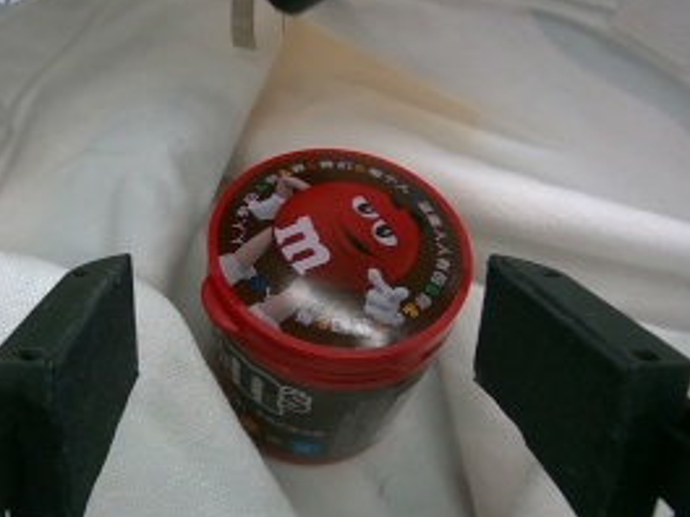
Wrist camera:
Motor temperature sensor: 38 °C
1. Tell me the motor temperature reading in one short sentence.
The motor temperature is 38 °C.
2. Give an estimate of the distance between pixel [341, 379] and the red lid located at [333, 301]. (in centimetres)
1.7 centimeters
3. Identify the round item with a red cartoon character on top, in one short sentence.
It is a tub of M&M's candy.
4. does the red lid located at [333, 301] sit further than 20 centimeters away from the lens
nope
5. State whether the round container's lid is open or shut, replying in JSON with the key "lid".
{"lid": "shut"}
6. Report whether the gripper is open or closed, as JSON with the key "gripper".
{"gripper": "open"}
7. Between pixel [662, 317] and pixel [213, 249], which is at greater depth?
pixel [662, 317]
